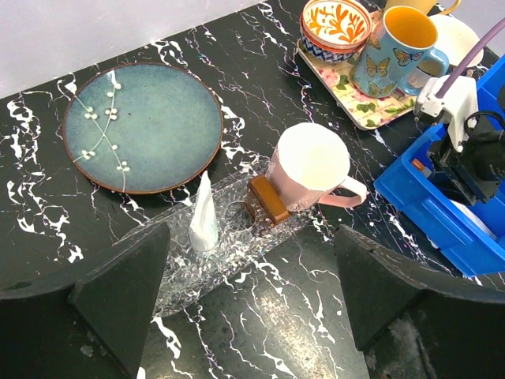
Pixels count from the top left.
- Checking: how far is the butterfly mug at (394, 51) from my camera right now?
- Depth: 0.440 metres.
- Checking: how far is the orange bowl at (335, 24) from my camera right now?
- Depth: 0.539 metres.
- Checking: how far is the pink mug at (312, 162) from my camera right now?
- Depth: 0.335 metres.
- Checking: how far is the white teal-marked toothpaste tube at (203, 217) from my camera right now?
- Depth: 0.255 metres.
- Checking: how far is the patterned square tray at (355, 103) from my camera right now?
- Depth: 0.525 metres.
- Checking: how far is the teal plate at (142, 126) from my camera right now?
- Depth: 0.439 metres.
